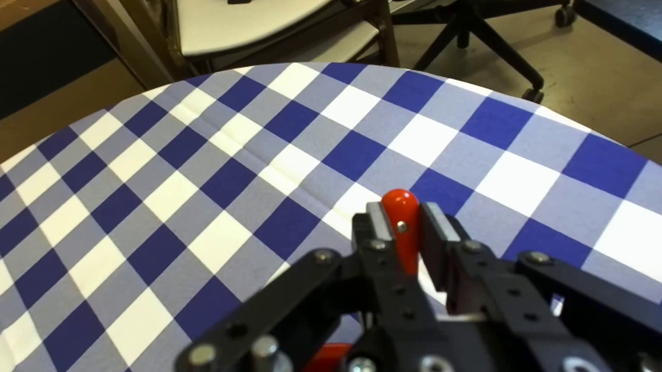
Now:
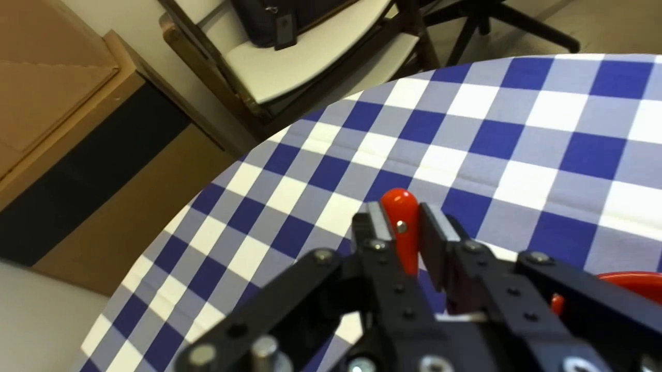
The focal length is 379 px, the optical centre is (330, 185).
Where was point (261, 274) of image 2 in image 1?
[73, 241]
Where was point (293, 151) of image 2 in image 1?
[164, 113]
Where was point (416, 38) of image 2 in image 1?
[375, 30]
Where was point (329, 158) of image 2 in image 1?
[193, 130]
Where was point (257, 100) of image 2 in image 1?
[183, 51]
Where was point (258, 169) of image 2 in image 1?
[122, 123]
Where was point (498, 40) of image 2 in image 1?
[473, 56]
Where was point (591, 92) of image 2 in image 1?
[465, 127]
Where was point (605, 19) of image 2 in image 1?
[577, 64]
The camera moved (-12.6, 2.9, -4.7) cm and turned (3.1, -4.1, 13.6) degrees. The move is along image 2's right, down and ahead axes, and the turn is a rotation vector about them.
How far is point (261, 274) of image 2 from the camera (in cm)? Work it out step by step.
Match in image 1: (73, 241)
Lens distortion: small
Without the rotation = (73, 241) rotated by (-3.1, 4.1, -13.6) degrees = (129, 313)
Parallax in x = 129 − 261 = -132 px
Pixels from centre = 129 − 330 = -201 px
Depth = (focal length × move right − pixels from centre × move ahead) / parallax = (379 × (-12.6) − (-201) × (-4.7)) / (-132) = (-4775.4 − 944.7) / (-132) = -5720.1 / (-132) = 43.3 cm
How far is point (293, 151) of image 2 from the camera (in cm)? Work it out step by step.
Match in image 1: (164, 113)
Lens distortion: small
Without the rotation = (164, 113) rotated by (-3.1, 4.1, -13.6) degrees = (187, 172)
Parallax in x = 187 − 293 = -106 px
Pixels from centre = 187 − 330 = -143 px
Depth = (focal length × move right − pixels from centre × move ahead) / parallax = (379 × (-12.6) − (-143) × (-4.7)) / (-106) = (-4775.4 − 672.1) / (-106) = -5447.5 / (-106) = 51.4 cm
